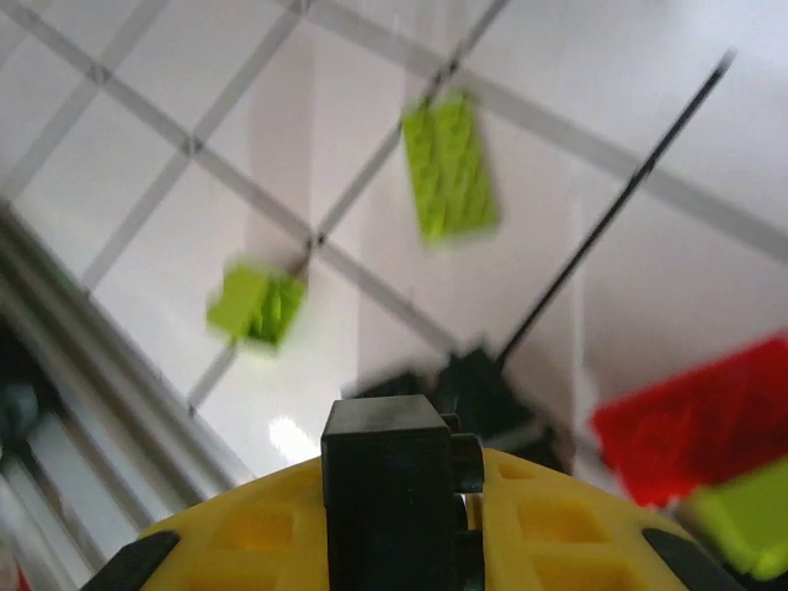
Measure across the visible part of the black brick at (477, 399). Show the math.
Real size ≈ 2.8 cm
Edges: (449, 363), (503, 432)
Apparent size = √((503 − 449)² + (432 − 363)²) = 88 px
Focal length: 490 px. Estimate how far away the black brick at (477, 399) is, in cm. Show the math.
Distance from the camera = focal length × real size / apparent size = 490 × 2.8 / 88 = 15.6 cm
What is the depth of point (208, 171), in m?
0.26
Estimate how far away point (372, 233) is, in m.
0.22
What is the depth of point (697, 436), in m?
0.15
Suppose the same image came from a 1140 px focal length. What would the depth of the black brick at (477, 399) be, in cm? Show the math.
Distance from the camera = focal length × real size / apparent size = 1140 × 2.8 / 88 = 36.3 cm
